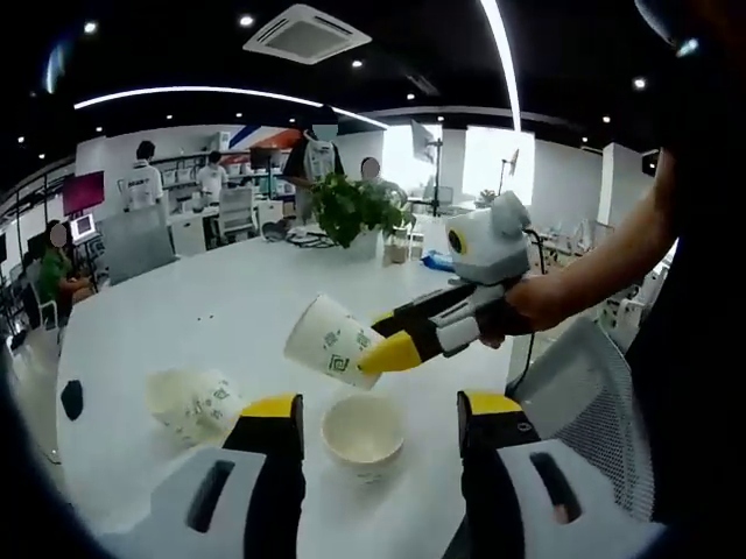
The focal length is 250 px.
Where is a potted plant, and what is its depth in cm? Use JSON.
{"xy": [353, 210], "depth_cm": 76.6}
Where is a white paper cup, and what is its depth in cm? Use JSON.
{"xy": [361, 427], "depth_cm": 20.1}
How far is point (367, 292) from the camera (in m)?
0.65
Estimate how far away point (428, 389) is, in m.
0.35
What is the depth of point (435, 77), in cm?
319.5
